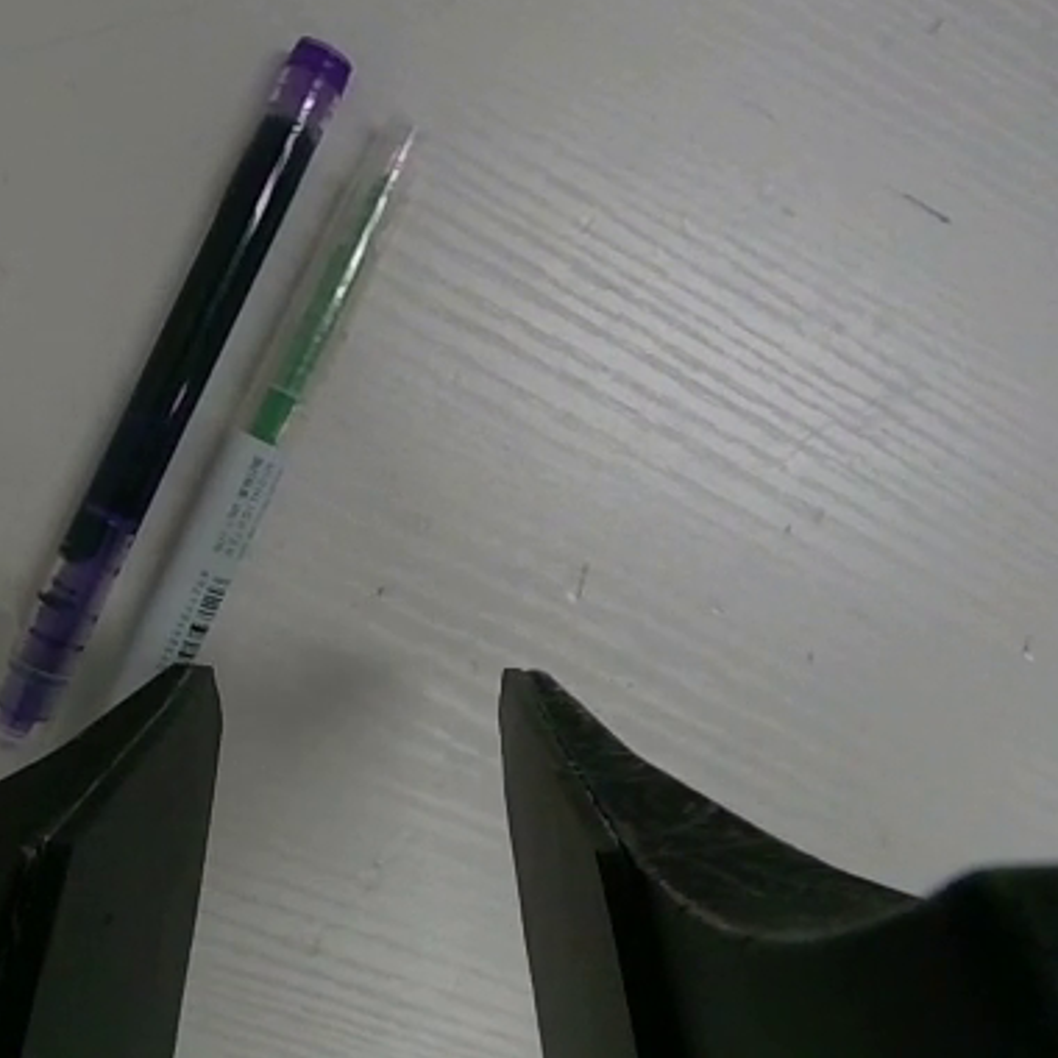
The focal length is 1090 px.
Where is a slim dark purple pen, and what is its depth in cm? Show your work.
Position in the image: (313, 82)
Endpoints: (5, 738), (328, 47)
Span in the image = √((328 − 5)² + (738 − 47)²) = 763 px
True span ≈ 11.5 cm
Depth = focal length × true span / span in the image = 1090 × 11.5 / 763 = 16.4 cm
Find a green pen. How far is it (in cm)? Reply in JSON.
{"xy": [187, 597], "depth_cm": 16.9}
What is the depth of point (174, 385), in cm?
16.4
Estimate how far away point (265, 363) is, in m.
0.169
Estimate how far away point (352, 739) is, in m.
0.181
